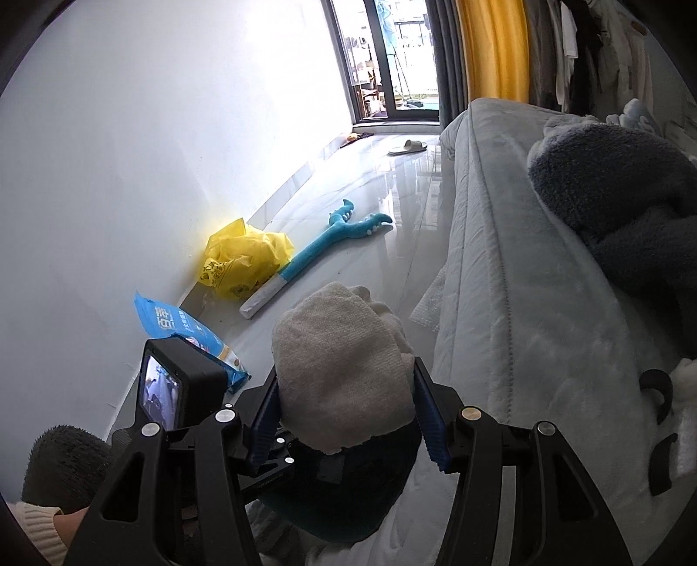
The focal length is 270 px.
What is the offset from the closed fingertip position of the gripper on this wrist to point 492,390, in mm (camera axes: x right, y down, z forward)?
(100, 31, 30)

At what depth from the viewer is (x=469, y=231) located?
0.329m

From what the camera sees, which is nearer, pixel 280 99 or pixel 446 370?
pixel 446 370

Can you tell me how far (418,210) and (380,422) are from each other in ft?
3.452

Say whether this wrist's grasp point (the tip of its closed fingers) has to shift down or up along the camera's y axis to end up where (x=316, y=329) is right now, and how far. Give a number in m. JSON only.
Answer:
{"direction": "up", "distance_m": 0.022}

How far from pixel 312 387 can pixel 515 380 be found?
14.3 centimetres

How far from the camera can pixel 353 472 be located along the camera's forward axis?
1.551ft

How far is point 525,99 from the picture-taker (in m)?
1.060

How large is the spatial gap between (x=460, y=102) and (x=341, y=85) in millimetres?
926

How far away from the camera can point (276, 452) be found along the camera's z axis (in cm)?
18.8

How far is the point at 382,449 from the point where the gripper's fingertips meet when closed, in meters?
0.471

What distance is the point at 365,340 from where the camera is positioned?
0.101 meters

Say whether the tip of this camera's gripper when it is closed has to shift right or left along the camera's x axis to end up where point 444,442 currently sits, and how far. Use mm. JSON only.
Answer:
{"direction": "right", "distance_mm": 27}

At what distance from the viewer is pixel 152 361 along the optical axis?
0.148 meters

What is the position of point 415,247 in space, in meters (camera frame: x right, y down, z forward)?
(0.229, -0.158, 0.894)

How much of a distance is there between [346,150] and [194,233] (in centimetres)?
124.3

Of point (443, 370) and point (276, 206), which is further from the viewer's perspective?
point (276, 206)

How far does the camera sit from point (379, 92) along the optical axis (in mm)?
1739

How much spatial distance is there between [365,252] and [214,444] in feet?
2.935

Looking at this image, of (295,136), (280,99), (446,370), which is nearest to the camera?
(446,370)

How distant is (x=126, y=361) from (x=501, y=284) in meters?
0.984

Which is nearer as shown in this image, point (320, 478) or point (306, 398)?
point (306, 398)

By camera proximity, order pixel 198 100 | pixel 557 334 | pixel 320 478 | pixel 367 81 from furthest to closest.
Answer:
pixel 367 81 > pixel 198 100 > pixel 320 478 > pixel 557 334

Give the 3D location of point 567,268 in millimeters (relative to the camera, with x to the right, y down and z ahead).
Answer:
(212, -24, 194)

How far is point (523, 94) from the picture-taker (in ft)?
3.419

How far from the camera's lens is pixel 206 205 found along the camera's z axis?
86.1 centimetres

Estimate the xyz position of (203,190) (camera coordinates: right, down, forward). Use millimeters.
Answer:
(-536, -383, 833)
